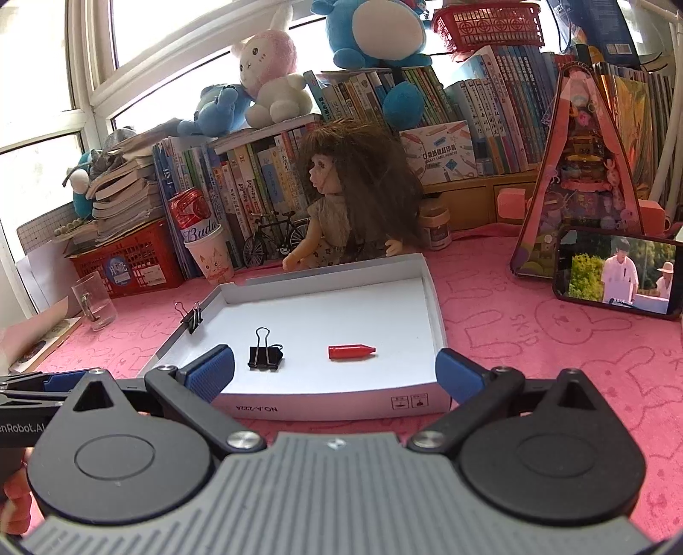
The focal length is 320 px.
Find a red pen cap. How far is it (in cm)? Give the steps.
Pixel: (337, 351)
Edge pixels: (328, 353), (375, 350)
Apparent size = sqrt((375 - 328)^2 + (353 - 350)^2) = 47 px
Physical size: about 4.5 cm
Depth = focal length * physical size / apparent size = 320 * 4.5 / 47 = 30.6 cm
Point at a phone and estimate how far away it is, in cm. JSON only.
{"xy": [605, 268], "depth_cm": 24.3}
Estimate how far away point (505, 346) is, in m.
0.256
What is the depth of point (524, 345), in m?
0.248
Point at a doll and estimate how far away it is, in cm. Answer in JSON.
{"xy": [363, 214], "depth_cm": 42.6}
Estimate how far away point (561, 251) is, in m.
0.280
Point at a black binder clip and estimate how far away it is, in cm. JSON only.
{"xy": [267, 357], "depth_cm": 30.9}
